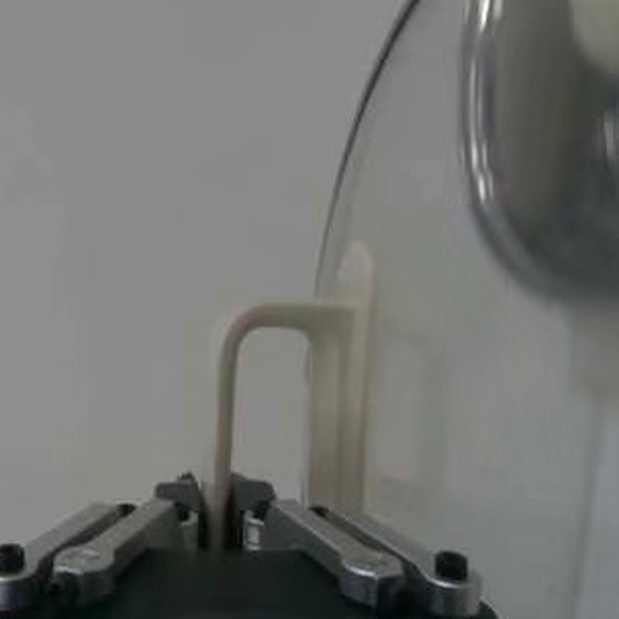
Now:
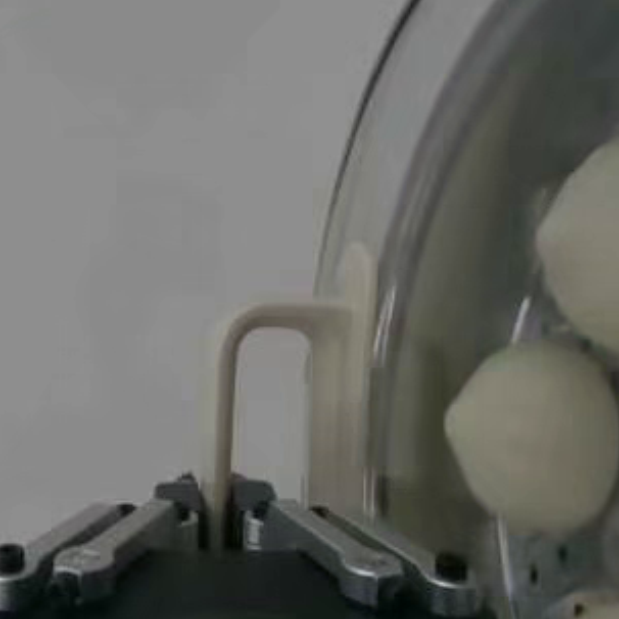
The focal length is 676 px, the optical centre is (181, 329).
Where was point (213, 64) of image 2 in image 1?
out of view
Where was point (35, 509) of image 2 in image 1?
[120, 255]
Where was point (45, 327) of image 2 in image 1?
[131, 81]
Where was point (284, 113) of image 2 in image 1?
out of view
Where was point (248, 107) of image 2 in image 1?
out of view
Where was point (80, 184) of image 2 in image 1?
out of view
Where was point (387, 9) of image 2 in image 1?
out of view
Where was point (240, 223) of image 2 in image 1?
out of view
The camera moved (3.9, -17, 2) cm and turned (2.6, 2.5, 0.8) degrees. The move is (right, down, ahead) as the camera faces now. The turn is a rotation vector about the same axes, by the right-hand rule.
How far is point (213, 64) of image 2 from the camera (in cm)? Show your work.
In image 1: out of view, so can't triangulate
Depth by eye ≈ 53.4 cm
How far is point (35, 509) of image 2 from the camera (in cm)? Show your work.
In image 1: (120, 255)
Lens distortion: small
With the camera's turn undone = (120, 255) rotated by (-2.6, -2.5, -0.8) degrees = (90, 287)
Shift in y = 287 - 509 = -222 px
Pixels from centre = 287 - 329 = -42 px
Depth = (focal length × move down - pixels from centre × move ahead) / shift = (676 × (-17) - (-42) × 2) / (-222) = (-11492 - (-84)) / (-222) = -11408 / (-222) = 51.4 cm
